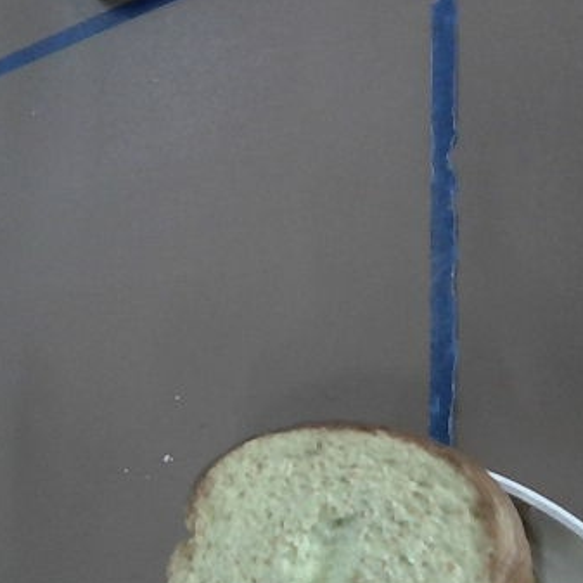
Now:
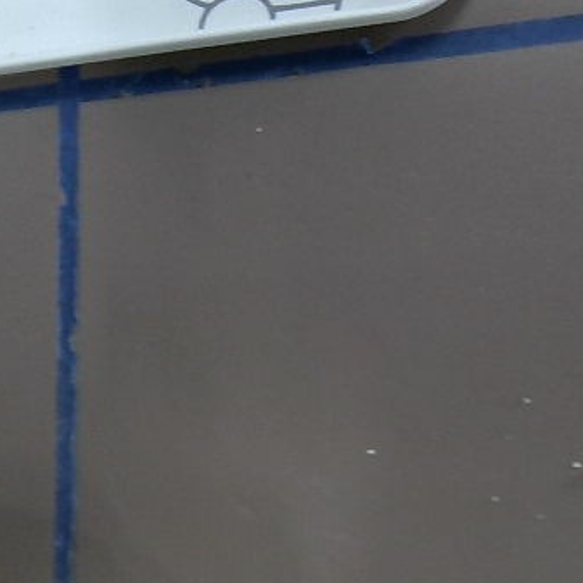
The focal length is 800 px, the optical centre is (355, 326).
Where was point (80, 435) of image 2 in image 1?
[460, 271]
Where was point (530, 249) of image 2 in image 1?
out of view
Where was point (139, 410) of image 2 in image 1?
[537, 231]
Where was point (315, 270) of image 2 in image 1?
out of view
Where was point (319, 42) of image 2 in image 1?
out of view
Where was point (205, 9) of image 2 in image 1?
out of view
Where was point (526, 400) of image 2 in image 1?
out of view
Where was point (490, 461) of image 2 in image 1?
out of view
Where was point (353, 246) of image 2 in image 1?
out of view
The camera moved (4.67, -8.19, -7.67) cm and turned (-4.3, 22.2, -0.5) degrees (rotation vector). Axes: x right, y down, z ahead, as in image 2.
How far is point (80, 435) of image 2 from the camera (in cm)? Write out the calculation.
Same point in image 1: (460, 271)
Lens distortion: small
Without the rotation = (460, 271) rotated by (4.3, -22.2, 0.5) degrees = (145, 207)
Parallax in y = 207 - 435 = -228 px
Pixels from centre = 207 - 326 = -119 px
Depth = (focal length * move down - pixels from centre * move ahead) / parallax = (800 * (-8.19) - (-119) * (-7.67)) / (-228) = (-6552 - 912.73) / (-228) = -7464.73 / (-228) = 32.7 cm
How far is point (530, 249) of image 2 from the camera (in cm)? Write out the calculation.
Same point in image 1: out of view, so can't triangulate
Depth by eye ~ 29.3 cm
